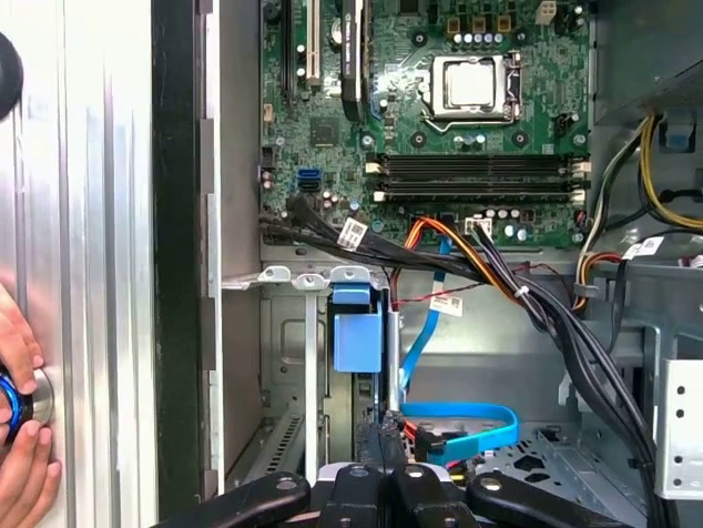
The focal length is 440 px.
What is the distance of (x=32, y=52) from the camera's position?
365mm

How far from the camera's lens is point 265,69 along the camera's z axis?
336 millimetres

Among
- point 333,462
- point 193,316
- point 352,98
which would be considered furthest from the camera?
point 352,98

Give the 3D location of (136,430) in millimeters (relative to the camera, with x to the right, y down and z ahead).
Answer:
(-184, 143, 372)

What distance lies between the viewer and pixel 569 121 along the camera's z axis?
32.2 centimetres

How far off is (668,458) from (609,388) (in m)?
0.06

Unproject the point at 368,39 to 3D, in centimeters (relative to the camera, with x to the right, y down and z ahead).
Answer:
(1.1, -13.9, 27.2)

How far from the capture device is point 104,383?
1.220 ft

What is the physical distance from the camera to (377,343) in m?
0.20

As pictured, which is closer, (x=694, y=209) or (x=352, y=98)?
(x=352, y=98)

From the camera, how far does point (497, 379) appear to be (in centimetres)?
35.2

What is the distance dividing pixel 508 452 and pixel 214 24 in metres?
0.32

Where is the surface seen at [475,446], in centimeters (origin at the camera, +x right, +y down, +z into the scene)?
(4.9, 7.3, 17.4)

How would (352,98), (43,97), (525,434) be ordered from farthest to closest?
1. (43,97)
2. (525,434)
3. (352,98)

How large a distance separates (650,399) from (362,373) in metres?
0.25

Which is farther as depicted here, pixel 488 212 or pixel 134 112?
pixel 134 112

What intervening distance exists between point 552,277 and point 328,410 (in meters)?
0.22

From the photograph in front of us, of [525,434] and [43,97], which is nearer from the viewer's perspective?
[525,434]

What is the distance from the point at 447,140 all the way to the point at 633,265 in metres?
0.15

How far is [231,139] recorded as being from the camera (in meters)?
0.28

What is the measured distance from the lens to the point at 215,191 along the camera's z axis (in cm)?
18.8

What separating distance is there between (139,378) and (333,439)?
9.43 inches

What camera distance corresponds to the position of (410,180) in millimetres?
327
